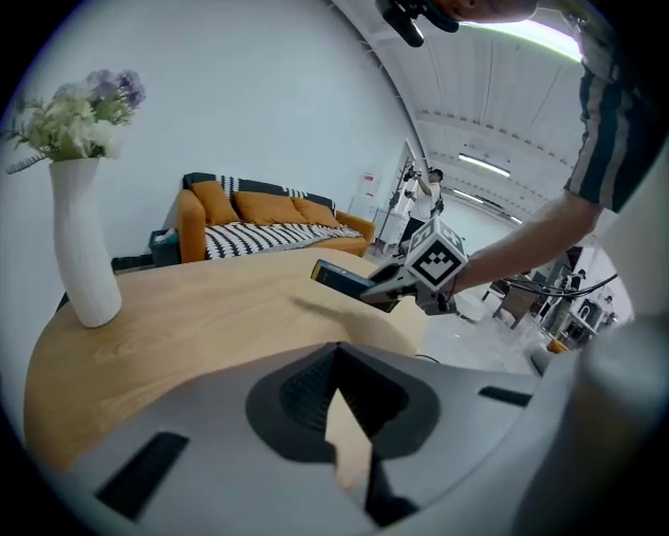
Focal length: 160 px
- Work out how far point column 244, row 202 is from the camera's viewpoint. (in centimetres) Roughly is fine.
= 95
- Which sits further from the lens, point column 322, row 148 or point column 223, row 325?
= point column 322, row 148
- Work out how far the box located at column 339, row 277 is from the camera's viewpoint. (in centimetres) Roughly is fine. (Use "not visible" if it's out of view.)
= 30
